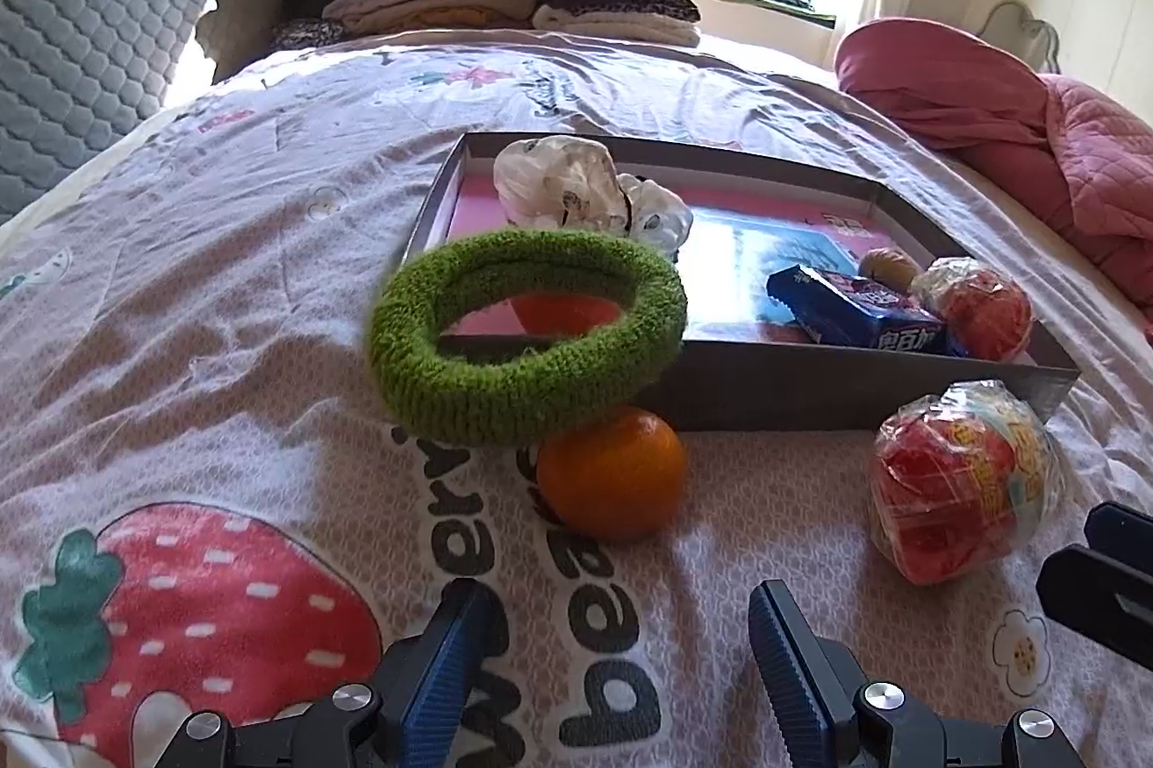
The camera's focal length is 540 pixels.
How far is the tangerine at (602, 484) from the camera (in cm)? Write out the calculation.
True size ≈ 3.6 cm
Opposite edges: (551, 507), (683, 450)
Apparent size = √((683 − 551)² + (507 − 450)²) = 144 px
Distance from the camera = focal length × true size / apparent size = 540 × 3.6 / 144 = 13.5 cm
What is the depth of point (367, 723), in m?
0.069
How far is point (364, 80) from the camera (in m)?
0.451
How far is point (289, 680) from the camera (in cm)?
9.7
